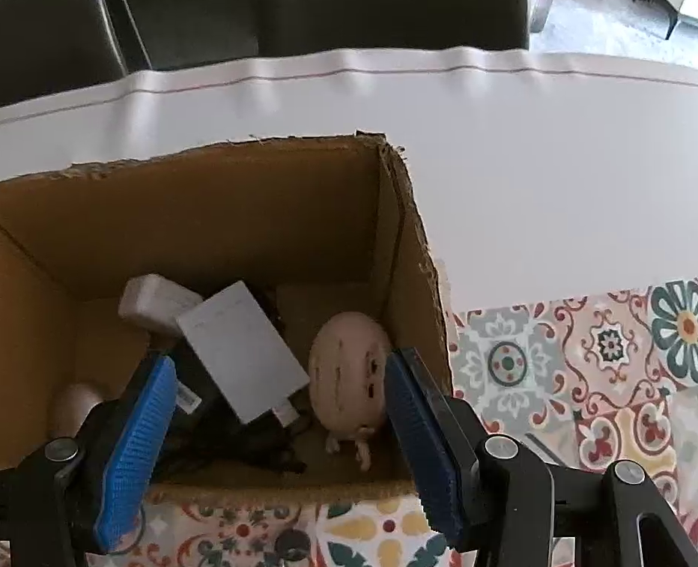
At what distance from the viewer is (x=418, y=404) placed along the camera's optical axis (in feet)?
0.32

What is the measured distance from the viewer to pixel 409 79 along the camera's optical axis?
0.43 m

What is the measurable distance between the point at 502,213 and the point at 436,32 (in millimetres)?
354

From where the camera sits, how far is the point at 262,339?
0.879 feet

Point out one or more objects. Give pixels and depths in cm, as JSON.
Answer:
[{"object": "white battery charger", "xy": [242, 352], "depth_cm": 26.2}, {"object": "patterned tile cloth", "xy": [646, 362], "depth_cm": 30.8}]

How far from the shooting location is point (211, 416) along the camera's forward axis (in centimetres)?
26.2

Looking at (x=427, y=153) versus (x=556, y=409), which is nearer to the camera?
(x=556, y=409)

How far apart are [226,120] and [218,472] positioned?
311 millimetres

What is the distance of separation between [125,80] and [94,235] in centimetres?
30.0

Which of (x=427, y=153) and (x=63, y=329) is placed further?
(x=427, y=153)

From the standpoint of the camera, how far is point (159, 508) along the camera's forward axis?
0.863 feet

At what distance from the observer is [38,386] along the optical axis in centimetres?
24.7

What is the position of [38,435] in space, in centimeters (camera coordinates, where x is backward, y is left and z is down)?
(-24.0, 19.7, 10.6)

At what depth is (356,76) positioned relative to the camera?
430 millimetres

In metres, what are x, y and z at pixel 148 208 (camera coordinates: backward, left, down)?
(-0.219, 0.102, -0.038)

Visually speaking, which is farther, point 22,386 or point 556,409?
point 556,409

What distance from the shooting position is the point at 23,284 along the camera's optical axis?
241 millimetres

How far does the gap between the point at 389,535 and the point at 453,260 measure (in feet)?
0.66
